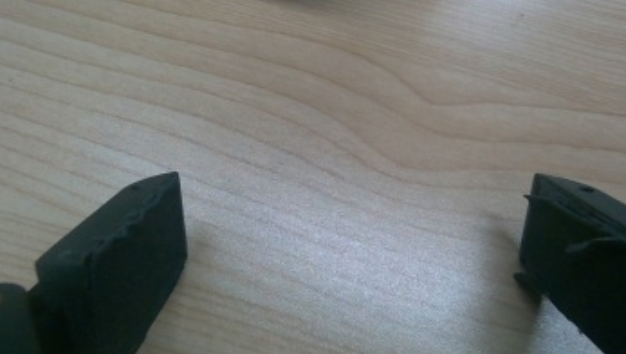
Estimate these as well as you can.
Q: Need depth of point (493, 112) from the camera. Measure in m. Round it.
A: About 0.13 metres
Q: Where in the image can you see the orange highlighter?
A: I can't find the orange highlighter in this picture.
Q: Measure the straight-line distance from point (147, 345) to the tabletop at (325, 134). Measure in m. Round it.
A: About 0.08 metres
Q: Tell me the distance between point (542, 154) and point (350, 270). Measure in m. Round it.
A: About 0.07 metres
